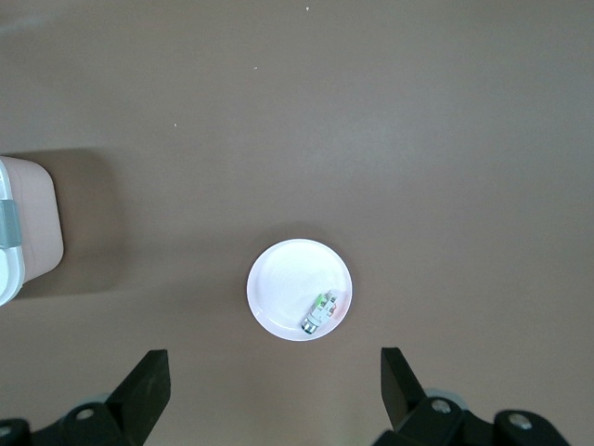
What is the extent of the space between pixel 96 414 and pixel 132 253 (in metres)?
0.590

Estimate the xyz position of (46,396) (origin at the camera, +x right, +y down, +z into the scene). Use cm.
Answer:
(-47.9, 32.6, 67.6)

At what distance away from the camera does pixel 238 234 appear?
0.636 m

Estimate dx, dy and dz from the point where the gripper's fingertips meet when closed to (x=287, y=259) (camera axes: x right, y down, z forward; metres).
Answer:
(-0.010, 0.002, 0.471)

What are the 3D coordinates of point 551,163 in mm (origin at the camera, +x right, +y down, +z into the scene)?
(437, -105, 615)

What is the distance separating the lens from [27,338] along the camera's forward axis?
66.2cm

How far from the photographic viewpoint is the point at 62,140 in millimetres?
619

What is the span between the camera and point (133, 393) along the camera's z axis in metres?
0.116

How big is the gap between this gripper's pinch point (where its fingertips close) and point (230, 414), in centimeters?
60.7

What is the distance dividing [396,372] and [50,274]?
0.713 metres

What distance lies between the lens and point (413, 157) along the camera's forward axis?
0.617 metres

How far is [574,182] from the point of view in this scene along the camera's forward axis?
2.030 ft

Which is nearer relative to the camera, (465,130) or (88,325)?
(465,130)

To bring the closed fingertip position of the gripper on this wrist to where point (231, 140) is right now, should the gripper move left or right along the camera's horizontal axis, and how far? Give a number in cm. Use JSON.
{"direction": "left", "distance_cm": 10.5}

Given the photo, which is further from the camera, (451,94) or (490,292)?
(490,292)

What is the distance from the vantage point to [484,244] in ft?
2.078

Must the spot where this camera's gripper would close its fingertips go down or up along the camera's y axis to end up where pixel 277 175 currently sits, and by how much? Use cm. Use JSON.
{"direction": "up", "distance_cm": 14.5}

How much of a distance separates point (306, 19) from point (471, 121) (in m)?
0.326

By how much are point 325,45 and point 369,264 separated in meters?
0.380

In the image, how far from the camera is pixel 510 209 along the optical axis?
2.053ft

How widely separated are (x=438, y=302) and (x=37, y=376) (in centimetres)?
76.0

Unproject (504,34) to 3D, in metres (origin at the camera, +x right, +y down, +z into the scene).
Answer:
(0.341, -0.315, 0.591)

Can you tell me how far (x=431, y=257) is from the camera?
0.637 metres

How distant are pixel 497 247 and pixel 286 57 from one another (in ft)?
1.619
